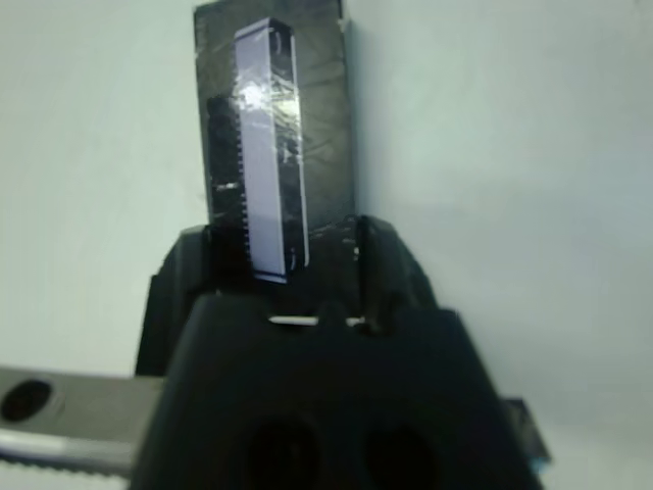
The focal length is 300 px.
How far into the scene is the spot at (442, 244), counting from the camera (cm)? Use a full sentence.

The distance between the lens and the spot at (442, 244) is 13.0 cm.

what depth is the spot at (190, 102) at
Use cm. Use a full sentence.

The range from the camera to the spot at (190, 102) is 14.4 cm.

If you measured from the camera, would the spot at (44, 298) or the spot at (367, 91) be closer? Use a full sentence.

When the spot at (44, 298) and the spot at (367, 91) are compared by distance to the camera, the closer is the spot at (367, 91).

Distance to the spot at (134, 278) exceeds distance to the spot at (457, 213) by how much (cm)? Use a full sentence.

In this image, the spot at (134, 278) is behind the spot at (457, 213) by roughly 3.1 cm.

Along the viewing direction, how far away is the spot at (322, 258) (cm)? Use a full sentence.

From the viewpoint of this photo, the spot at (322, 258) is 10.0 cm away.

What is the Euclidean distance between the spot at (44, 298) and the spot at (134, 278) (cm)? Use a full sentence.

The vector from the spot at (44, 298) to the spot at (134, 278) has a length of 6.4 cm.

